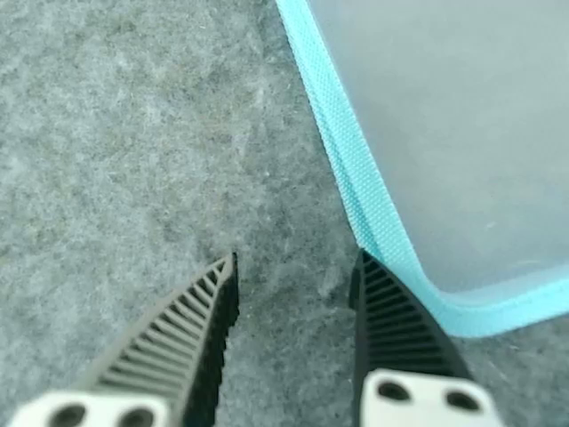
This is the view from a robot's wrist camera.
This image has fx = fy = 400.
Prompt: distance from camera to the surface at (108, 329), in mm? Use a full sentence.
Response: In this image, the depth of the surface at (108, 329) is roughly 143 mm.

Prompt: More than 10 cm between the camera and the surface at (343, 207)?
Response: Yep

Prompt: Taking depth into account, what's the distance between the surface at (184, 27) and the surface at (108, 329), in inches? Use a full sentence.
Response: The surface at (184, 27) and the surface at (108, 329) sit about 4.7 in from each other.

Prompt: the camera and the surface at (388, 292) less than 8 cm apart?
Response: Nope

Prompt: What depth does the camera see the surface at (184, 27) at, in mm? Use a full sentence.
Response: Relative to the camera, the surface at (184, 27) sits at a depth of 162 mm.

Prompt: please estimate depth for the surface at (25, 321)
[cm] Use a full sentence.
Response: The camera is separated from the surface at (25, 321) by 14.6 cm.

